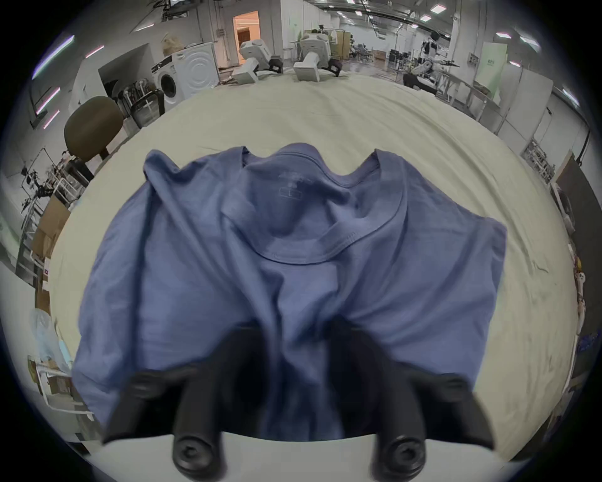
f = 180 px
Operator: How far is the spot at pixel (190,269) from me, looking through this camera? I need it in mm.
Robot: 152 millimeters
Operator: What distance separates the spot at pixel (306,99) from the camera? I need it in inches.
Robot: 11.0 inches
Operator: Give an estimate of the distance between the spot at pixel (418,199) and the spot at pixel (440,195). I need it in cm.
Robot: 4.2 centimeters
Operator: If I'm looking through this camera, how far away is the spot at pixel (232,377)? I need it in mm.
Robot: 67 millimeters
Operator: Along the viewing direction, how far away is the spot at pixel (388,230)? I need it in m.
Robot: 0.135 meters
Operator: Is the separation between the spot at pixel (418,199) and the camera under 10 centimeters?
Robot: no
